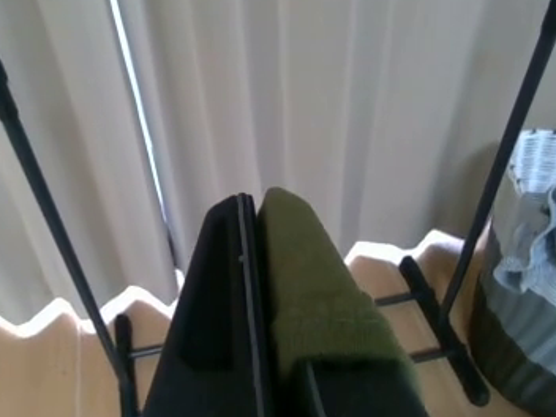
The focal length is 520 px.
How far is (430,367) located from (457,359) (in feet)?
0.193

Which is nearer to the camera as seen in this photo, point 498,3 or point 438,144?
point 498,3

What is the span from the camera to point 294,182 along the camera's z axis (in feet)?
3.799

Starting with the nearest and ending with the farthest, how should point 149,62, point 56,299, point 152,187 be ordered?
point 149,62, point 152,187, point 56,299

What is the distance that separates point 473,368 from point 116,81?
0.926 metres

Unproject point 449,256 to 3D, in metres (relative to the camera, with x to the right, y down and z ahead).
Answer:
(0.429, 0.123, 1.384)

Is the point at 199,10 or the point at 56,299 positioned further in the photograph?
the point at 56,299

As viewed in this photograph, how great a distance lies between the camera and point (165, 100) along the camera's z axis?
90.9cm

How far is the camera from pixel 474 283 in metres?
1.243

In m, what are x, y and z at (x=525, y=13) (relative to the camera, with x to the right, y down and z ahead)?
(0.427, -0.341, 0.987)

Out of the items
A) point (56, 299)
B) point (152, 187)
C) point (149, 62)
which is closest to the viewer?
point (149, 62)

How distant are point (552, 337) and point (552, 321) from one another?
0.038 meters

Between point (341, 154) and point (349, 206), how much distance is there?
7.27 inches

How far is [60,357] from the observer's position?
1190mm

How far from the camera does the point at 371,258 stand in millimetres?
1390

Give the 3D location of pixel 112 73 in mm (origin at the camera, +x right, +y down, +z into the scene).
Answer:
(-271, -221, 835)

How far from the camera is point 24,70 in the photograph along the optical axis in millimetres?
807

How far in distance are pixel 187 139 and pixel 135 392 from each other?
0.579m

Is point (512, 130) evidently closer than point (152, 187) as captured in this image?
Yes

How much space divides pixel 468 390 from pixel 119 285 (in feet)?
2.708

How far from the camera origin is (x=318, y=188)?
116.8 centimetres

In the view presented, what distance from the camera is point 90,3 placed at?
755 mm

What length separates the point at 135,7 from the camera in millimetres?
768
